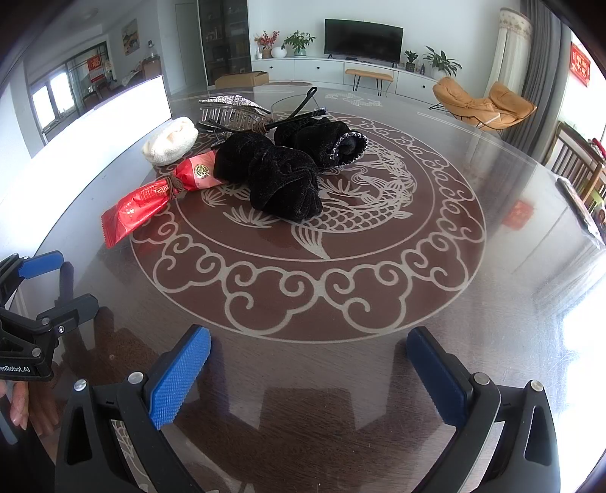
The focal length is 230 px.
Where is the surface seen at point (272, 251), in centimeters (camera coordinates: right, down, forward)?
(-2.2, -0.6, 14.7)

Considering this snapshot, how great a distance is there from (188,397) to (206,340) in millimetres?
34

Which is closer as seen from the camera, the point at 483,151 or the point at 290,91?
the point at 483,151

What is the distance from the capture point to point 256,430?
3.39 inches

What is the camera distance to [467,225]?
0.541ft

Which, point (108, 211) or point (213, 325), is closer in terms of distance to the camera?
point (213, 325)

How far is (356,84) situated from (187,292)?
2.80 metres

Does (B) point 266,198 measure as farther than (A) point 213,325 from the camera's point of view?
Yes

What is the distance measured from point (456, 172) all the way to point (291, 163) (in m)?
0.20

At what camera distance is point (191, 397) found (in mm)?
93

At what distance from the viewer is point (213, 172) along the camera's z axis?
0.592ft

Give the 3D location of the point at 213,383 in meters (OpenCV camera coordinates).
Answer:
(-0.047, 0.062, 0.099)

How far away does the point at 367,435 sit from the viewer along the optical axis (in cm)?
8.4

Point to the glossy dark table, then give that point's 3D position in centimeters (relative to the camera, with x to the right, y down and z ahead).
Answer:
(341,379), at (1.7, 5.8, 10.2)

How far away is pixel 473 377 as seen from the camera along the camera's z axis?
0.06 m

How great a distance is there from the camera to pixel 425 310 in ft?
0.40

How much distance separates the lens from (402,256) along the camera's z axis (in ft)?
0.48

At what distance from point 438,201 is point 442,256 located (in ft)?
0.22
